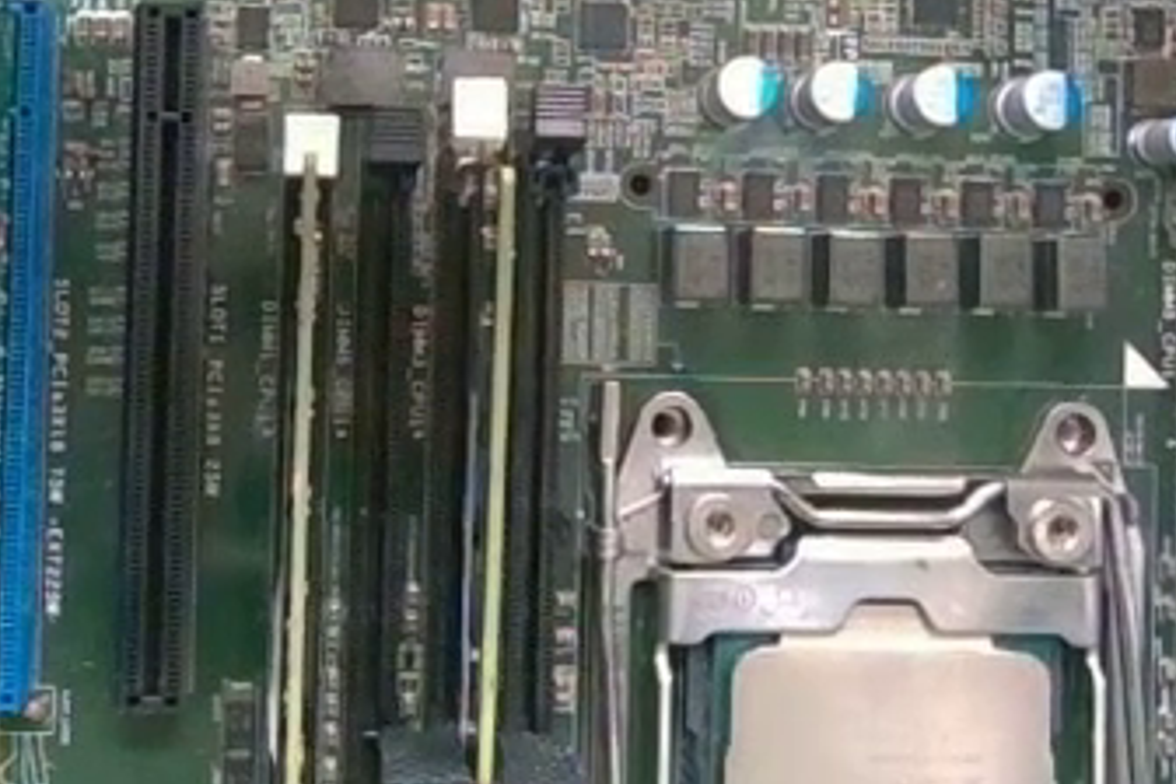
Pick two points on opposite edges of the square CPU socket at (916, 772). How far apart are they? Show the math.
Real size ≈ 4.4 cm
Edge pixels: (726, 770), (1055, 774)
Apparent size = sqrt((1055 - 726)^2 + (774 - 770)^2) = 329 px
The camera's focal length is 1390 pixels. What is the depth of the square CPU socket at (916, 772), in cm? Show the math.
Distance from the camera = focal length * real size / apparent size = 1390 * 4.4 / 329 = 18.6 cm
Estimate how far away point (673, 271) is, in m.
0.18
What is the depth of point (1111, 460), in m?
0.19
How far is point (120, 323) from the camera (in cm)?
18.3
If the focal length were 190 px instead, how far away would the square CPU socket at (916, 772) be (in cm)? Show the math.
Distance from the camera = focal length * real size / apparent size = 190 * 4.4 / 329 = 2.5 cm
